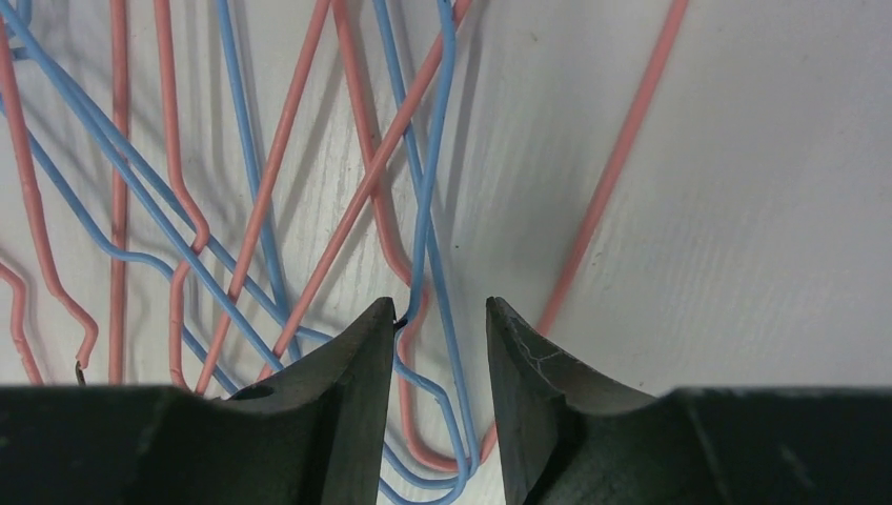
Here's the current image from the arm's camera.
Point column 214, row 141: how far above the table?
0.000 meters
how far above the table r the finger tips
0.016 meters
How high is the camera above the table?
0.153 meters
